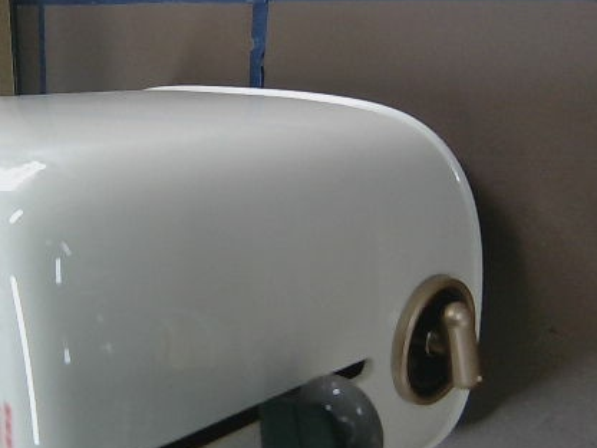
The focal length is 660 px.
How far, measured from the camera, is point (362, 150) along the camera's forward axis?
202mm

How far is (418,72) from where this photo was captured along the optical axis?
0.243 meters

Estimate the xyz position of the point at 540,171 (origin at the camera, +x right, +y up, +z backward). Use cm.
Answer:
(7.7, 1.7, -21.6)

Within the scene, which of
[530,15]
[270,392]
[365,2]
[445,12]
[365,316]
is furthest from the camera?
[365,2]

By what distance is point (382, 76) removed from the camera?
25.4cm

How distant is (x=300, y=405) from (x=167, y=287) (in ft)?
0.136

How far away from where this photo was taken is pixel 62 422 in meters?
0.135

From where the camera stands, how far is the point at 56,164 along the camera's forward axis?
14.8 centimetres

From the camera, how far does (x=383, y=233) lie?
19.4 centimetres

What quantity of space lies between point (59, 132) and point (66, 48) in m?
0.311

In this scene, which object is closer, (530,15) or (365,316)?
(365,316)

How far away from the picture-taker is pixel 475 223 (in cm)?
22.2

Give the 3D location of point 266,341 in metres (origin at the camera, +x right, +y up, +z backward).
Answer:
(-0.008, -0.029, -0.165)

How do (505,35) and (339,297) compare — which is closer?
(339,297)

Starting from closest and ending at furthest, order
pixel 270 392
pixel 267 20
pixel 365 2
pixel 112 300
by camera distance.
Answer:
pixel 112 300, pixel 270 392, pixel 365 2, pixel 267 20

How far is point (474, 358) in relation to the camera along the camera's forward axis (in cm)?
20.2

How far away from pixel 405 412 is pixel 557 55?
11.8 centimetres

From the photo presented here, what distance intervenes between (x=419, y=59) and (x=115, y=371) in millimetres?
159

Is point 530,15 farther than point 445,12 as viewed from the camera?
No

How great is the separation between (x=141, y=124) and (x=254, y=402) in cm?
7.9

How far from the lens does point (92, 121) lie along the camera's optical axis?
0.179 meters

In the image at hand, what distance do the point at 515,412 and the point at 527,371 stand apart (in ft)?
0.056

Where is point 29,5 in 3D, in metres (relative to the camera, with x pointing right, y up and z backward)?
(-0.200, 0.163, -0.474)
